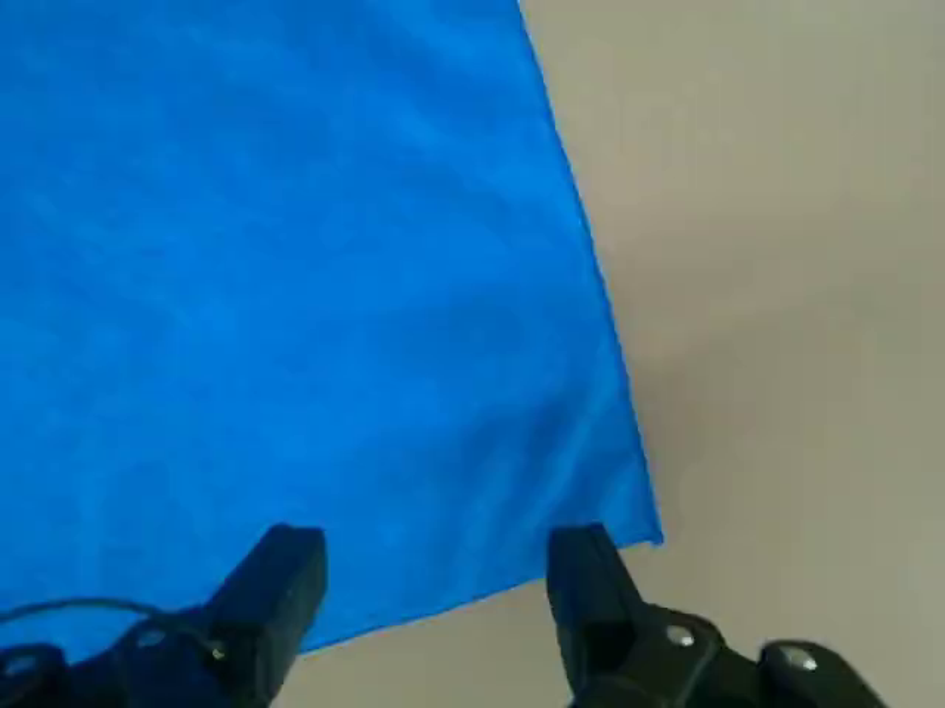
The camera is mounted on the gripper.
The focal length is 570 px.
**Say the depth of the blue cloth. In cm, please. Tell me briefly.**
It's 27.1 cm away.

